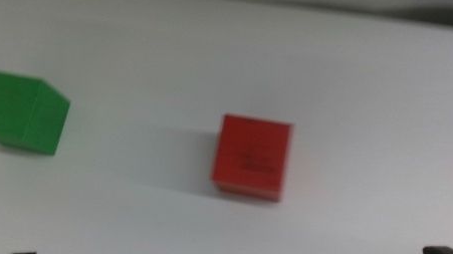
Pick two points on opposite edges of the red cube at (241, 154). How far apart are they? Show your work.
True size ~ 4.8 cm
Edge pixels: (217, 150), (285, 163)
Apparent size = sqrt((285 - 217)**2 + (163 - 150)**2) = 69 px
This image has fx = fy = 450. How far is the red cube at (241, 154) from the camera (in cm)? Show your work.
Depth = focal length * true size / apparent size = 450 * 4.8 / 69 = 31.3 cm
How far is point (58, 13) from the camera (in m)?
0.423
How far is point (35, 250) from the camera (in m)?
0.372
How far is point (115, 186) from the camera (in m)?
0.379
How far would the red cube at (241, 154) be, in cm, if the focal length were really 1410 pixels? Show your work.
Depth = focal length * true size / apparent size = 1410 * 4.8 / 69 = 98.1 cm
